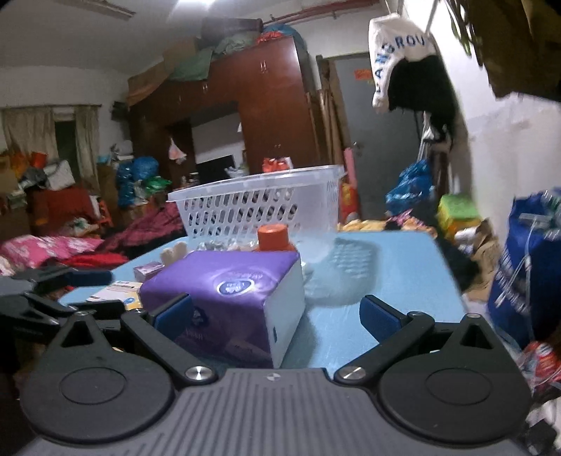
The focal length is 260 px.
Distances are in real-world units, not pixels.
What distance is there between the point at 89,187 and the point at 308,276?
12.979 ft

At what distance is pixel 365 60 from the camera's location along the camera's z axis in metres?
2.24

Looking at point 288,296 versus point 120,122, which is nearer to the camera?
point 288,296

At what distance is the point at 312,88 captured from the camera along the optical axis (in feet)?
8.33

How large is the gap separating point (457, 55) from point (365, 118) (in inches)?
68.45

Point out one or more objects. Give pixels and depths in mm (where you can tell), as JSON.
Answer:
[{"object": "blue bag", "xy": [526, 274]}, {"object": "bed", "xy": [53, 246], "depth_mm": 1254}, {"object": "wall", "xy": [494, 149], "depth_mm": 691}]

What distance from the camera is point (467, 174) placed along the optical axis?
1.04 m

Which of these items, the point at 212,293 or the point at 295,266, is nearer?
the point at 212,293

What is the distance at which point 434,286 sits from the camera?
0.814 ft

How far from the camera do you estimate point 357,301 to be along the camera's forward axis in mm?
255

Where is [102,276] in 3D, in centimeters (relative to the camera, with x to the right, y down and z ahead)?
(-19.6, 4.6, 24.4)

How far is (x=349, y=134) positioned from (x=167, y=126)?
7.582ft

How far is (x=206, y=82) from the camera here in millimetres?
2642

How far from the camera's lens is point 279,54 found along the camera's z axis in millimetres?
2255

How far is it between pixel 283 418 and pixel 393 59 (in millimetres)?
1426

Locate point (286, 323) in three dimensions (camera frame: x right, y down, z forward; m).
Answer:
(0.007, 0.069, 0.196)

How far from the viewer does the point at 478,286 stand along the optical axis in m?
0.71

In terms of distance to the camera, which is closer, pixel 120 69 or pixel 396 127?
pixel 396 127
